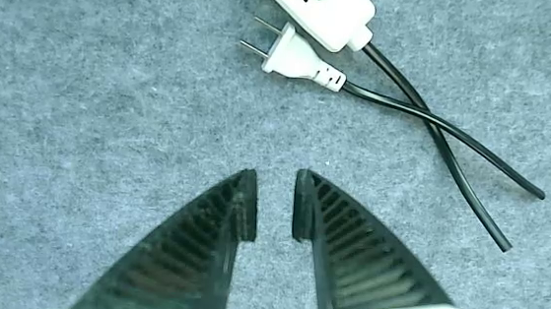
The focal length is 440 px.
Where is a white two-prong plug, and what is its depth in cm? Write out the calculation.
Pixel: (292, 58)
Opposite edges: (278, 73), (307, 42)
Size in the image = sqrt((307 - 278)^2 + (73 - 42)^2) = 42 px
Real size: about 1.9 cm
Depth = focal length * real size / size in the image = 440 * 1.9 / 42 = 19.9 cm
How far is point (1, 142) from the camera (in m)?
0.214
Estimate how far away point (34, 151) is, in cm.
21.7
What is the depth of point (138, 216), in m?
0.229
